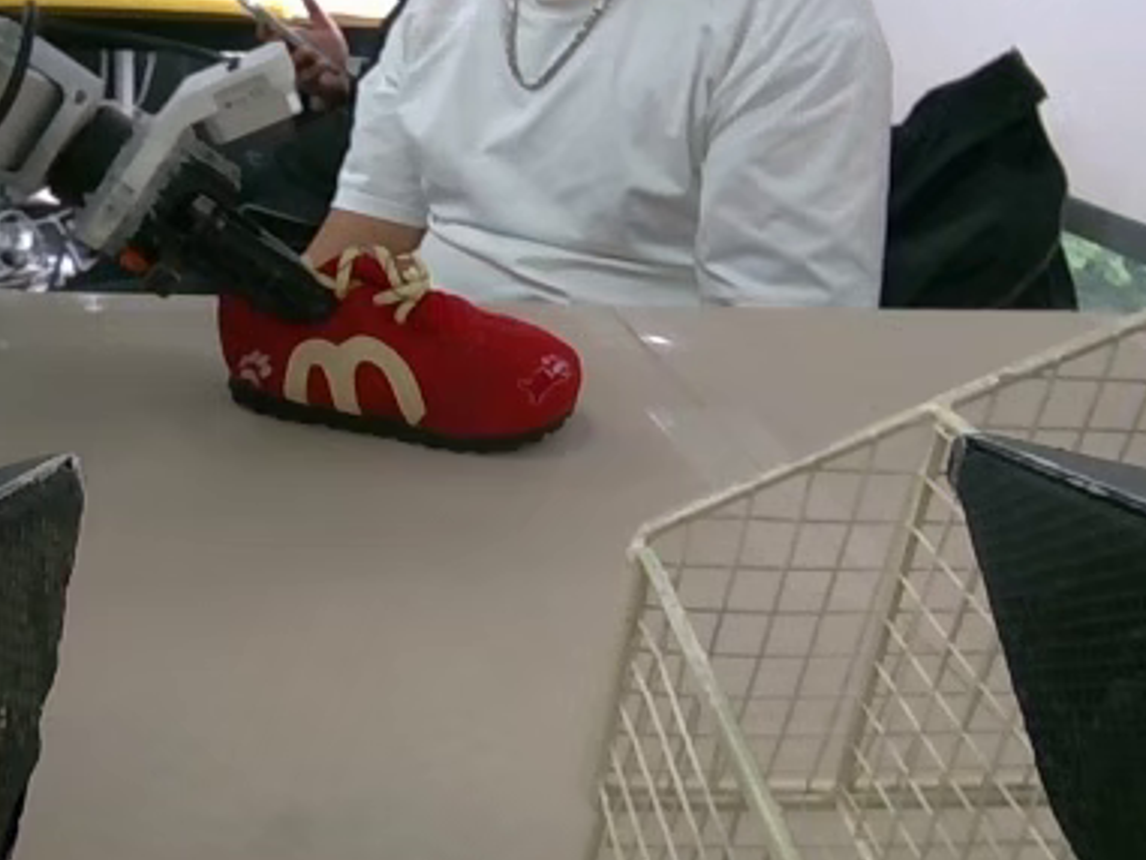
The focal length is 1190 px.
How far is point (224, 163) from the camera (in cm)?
52.5
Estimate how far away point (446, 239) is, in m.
0.963
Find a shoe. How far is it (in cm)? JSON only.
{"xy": [410, 362], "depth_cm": 49.4}
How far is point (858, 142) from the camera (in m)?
0.810
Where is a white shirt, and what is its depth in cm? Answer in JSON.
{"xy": [699, 160], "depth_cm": 85.5}
